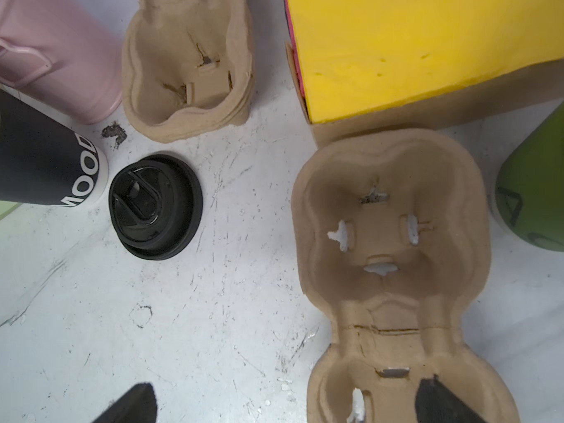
1. To crop away whatever lies beyond the pulp carrier located at (x=389, y=254), on the side opposite the takeout coffee located at (x=543, y=189), which edge of the image would you trim, right or left?
Left.
2. If a second camera were placed far out along the first camera's view direction, facing back at it, which object would it see as closer, the takeout coffee located at (x=543, y=189) or the pulp carrier located at (x=389, y=254)?
The pulp carrier.
3. If the pulp carrier located at (x=389, y=254) were picked up and set down right beside the takeout coffee located at (x=543, y=189), would it have moved mostly away from the camera or toward the camera?
Toward the camera.
4. Using only one horizontal arrow key, which one, left or right, walks a crosshair from the pulp carrier located at (x=389, y=254) onto the takeout coffee located at (x=543, y=189)?
Right.
5. Trimming the image from the top edge downward, which of the pulp carrier located at (x=389, y=254) or the takeout coffee located at (x=543, y=189) stays visible longer?
The pulp carrier.
